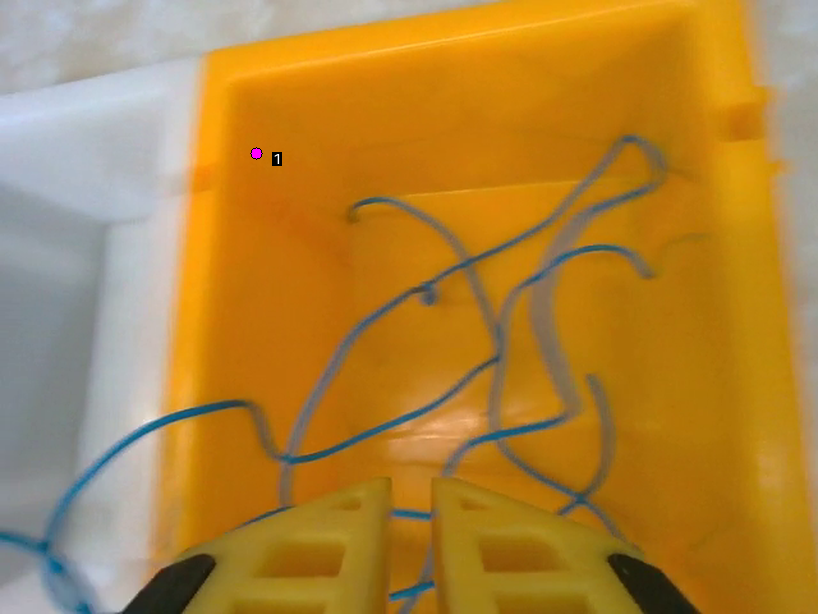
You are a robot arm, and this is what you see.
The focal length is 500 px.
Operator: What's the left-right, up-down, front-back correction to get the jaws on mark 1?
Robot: left: 3.9cm, up: 5.3cm, forward: 6.3cm
